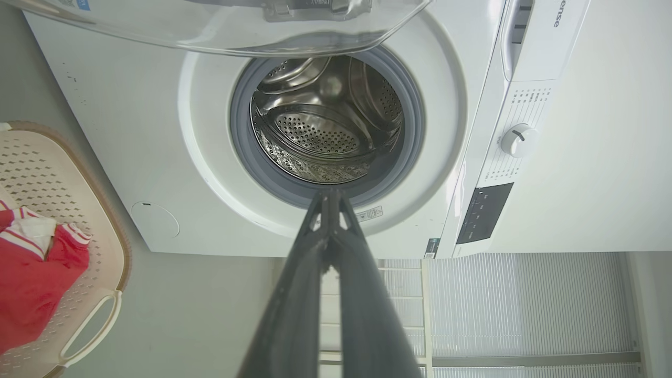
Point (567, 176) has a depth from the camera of 0.519 metres.
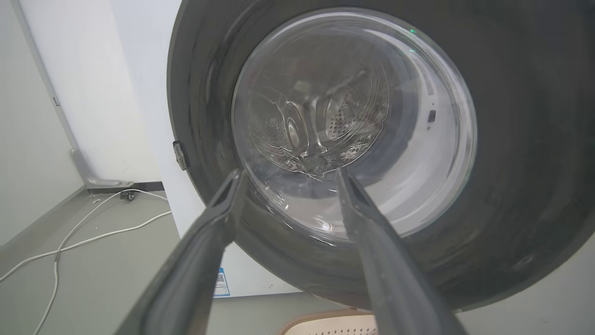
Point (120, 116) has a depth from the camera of 0.934 metres.
